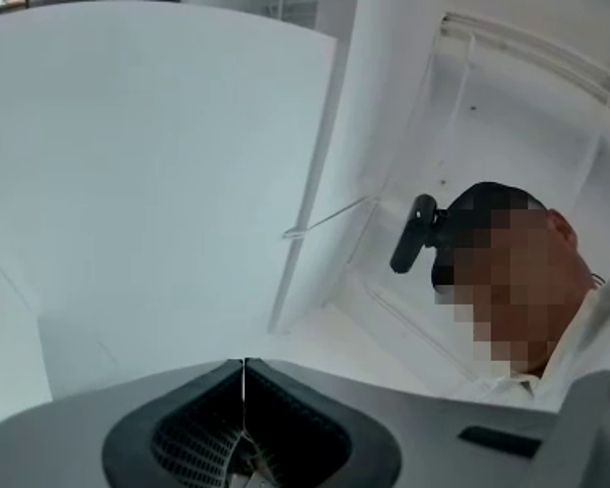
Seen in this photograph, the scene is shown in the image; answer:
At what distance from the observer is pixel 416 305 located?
2.47 metres

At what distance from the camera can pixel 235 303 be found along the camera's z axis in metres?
1.52

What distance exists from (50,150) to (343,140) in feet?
4.33

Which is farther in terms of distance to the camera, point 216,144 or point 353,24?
point 353,24

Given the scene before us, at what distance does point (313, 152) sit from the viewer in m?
1.25

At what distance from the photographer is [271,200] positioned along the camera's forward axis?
1203mm

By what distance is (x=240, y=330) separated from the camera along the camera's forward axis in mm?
1809

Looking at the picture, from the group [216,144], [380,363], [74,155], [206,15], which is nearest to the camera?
[74,155]

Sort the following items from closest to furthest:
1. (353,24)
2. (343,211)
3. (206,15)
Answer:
(206,15), (353,24), (343,211)

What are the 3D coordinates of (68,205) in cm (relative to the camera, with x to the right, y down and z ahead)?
(-65.8, -11.1, 48.0)

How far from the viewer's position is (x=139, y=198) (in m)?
0.66

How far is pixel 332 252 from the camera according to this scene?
7.007ft

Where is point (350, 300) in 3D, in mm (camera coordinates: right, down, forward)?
(530, 648, 2845)

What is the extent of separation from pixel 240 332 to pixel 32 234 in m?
1.61

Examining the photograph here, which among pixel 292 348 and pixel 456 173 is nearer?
pixel 456 173

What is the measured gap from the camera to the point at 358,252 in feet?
8.50

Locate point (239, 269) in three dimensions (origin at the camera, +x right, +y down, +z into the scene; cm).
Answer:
(-36.6, 14.7, 132.6)

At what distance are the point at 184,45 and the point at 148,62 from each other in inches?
4.54

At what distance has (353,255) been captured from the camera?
8.564ft

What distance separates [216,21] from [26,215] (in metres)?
0.79

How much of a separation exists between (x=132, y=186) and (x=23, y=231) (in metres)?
0.36

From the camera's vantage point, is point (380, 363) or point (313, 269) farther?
point (380, 363)

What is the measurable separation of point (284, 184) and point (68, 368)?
4.572ft
